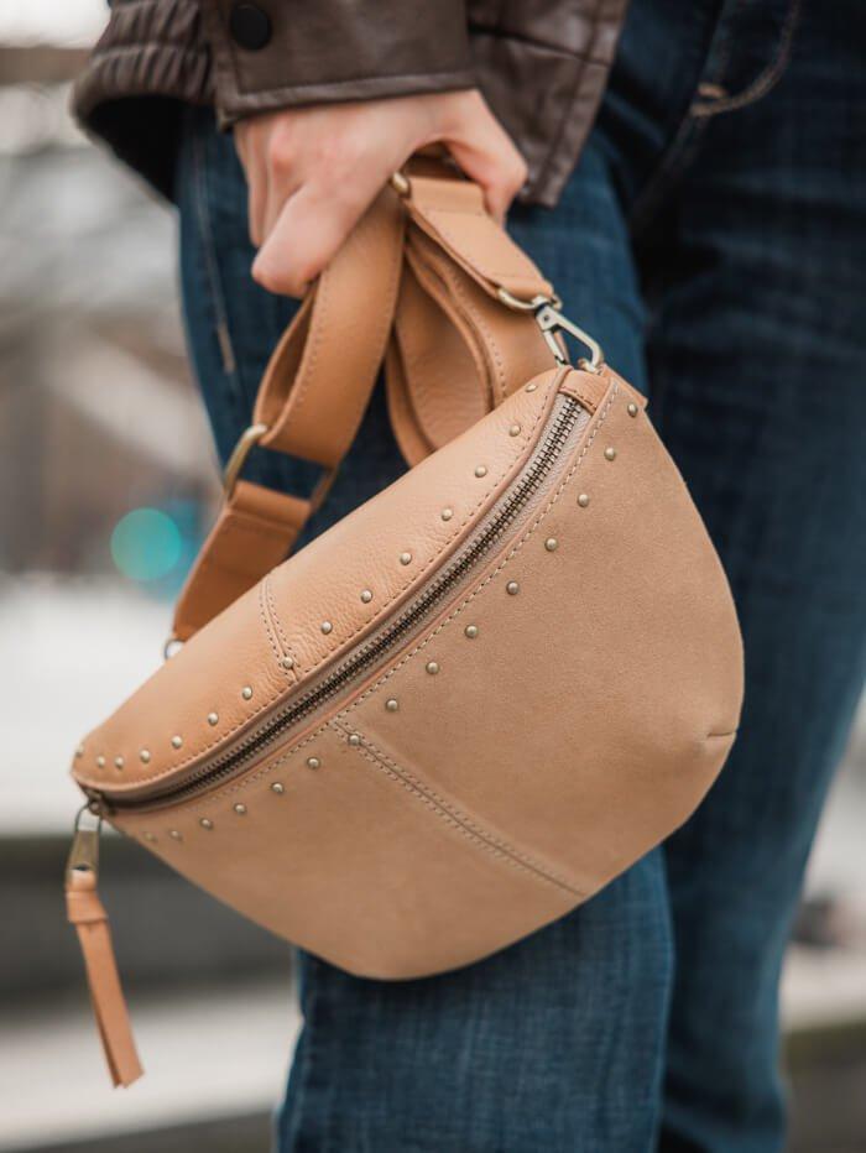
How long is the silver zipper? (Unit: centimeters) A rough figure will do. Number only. 23
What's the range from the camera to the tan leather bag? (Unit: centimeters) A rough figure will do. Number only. 65
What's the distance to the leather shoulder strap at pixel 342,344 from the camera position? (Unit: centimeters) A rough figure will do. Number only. 72
